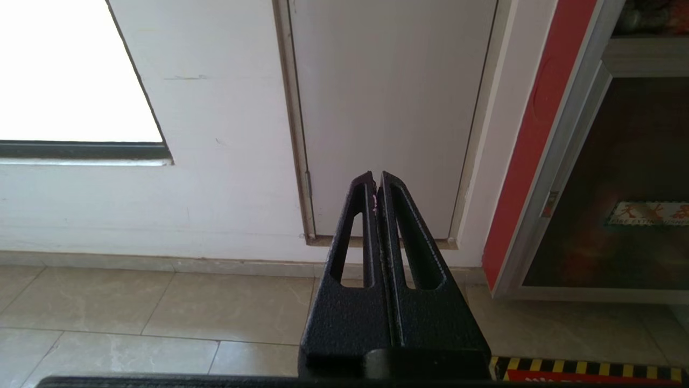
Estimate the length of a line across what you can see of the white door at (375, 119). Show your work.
True size ≈ 50.2 cm
Edges: (302, 119), (472, 119)
Size in the image = 472 - 302 = 170 px
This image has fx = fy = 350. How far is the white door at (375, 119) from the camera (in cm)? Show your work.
Distance from the camera = focal length * true size / size in the image = 350 * 50.2 / 170 = 103.4 cm
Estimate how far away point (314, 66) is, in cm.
96.1
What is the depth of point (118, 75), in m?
1.076
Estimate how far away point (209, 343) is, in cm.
126.4
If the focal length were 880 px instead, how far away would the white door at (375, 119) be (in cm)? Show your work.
Distance from the camera = focal length * true size / size in the image = 880 * 50.2 / 170 = 259.9 cm
